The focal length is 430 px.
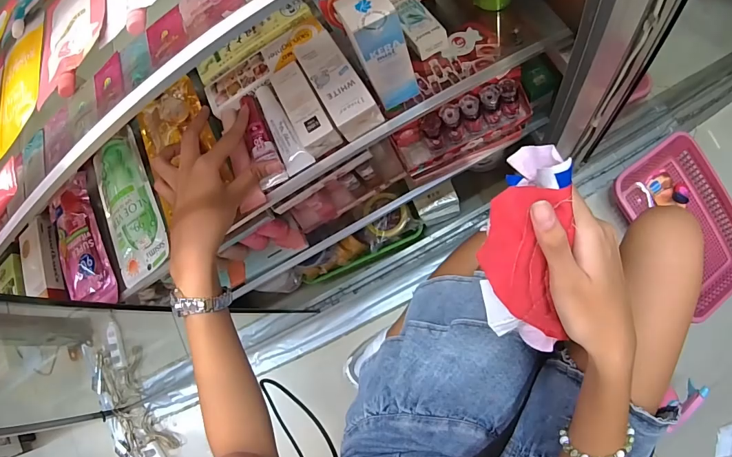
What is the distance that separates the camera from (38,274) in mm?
428

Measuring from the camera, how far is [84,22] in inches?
8.63

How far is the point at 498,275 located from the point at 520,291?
0.070 feet

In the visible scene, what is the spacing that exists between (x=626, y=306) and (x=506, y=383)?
7.12 inches

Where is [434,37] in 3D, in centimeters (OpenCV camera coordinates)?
(6.4, -17.5, 35.9)

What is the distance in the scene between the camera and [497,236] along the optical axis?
25.4 cm

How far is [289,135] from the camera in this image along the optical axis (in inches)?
15.18

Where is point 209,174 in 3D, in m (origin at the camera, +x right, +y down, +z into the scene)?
(-0.131, -0.045, 0.336)

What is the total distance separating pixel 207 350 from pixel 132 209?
198mm

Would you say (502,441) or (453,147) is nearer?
(502,441)

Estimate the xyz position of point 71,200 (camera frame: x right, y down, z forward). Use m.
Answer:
(-0.369, -0.038, 0.437)

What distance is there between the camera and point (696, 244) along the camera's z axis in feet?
0.94

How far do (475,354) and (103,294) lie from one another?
423 mm

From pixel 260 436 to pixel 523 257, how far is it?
11.01 inches

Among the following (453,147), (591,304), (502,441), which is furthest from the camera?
(453,147)

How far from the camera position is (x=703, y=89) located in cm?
68.4

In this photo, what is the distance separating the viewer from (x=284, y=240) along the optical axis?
0.58m

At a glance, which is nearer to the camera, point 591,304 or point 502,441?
point 591,304

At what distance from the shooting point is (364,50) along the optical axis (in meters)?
0.28

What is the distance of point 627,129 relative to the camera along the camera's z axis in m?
0.72

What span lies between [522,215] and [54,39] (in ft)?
1.17

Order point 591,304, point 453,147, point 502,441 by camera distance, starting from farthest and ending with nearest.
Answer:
point 453,147
point 502,441
point 591,304
